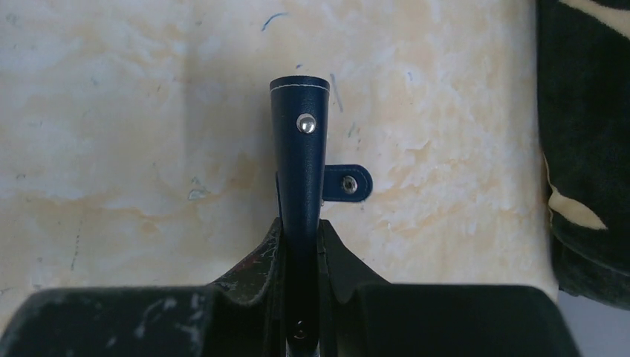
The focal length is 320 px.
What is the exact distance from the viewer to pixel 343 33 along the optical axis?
19.8 centimetres

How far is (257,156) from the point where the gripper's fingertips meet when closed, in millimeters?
53

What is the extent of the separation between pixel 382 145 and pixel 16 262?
0.203 meters

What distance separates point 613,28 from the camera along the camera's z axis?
0.240 metres

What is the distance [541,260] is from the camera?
372mm

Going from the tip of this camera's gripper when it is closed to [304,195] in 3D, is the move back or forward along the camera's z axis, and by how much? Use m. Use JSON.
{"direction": "back", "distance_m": 0.036}

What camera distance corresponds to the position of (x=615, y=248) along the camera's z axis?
0.916 feet

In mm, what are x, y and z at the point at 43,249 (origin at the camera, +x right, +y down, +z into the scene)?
(-115, 29, 134)

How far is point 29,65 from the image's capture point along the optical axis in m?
0.125

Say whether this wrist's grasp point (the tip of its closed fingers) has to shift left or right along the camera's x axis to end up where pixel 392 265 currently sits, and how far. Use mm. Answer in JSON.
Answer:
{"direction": "right", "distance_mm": 63}

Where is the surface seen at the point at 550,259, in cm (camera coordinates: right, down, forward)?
(28.4, 9.6, 38.4)

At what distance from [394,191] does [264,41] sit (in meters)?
0.136

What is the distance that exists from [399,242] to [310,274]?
148 mm

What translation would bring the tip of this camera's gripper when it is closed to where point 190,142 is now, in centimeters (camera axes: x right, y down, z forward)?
(-5.8, -3.9, 1.1)

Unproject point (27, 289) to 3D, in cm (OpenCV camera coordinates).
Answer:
(-12.1, 4.6, 13.3)

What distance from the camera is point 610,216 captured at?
27.5 centimetres

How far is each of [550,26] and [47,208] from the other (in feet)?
1.282

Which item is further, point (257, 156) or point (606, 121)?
point (606, 121)

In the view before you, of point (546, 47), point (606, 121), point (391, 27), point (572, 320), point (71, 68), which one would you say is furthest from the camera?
point (572, 320)

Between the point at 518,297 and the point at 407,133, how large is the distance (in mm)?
213

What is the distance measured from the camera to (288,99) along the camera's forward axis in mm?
108

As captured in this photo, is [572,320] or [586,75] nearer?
[586,75]

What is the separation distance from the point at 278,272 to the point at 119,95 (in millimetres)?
114

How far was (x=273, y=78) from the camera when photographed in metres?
0.178

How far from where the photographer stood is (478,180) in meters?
0.289

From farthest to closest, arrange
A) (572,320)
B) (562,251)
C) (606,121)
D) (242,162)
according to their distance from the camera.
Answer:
(572,320), (562,251), (606,121), (242,162)

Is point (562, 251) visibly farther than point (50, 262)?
Yes
